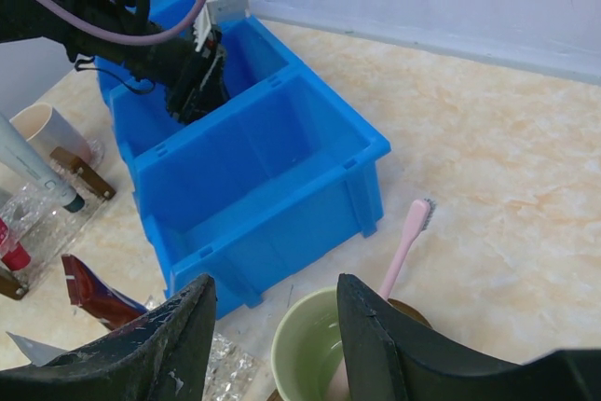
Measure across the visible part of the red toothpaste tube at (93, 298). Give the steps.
Real size ≈ 2.2 cm
Edges: (85, 310), (104, 284)
Apparent size = √((104 - 85)² + (310 - 284)²) = 32 px
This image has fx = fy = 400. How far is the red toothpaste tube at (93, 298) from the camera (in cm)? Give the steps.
Depth = focal length · real size / apparent size = 400 · 2.2 / 32 = 27.5 cm
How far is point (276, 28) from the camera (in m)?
0.681
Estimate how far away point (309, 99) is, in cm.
41.9
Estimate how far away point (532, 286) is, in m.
0.340
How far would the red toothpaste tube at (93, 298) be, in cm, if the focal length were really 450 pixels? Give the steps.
Depth = focal length · real size / apparent size = 450 · 2.2 / 32 = 30.9 cm
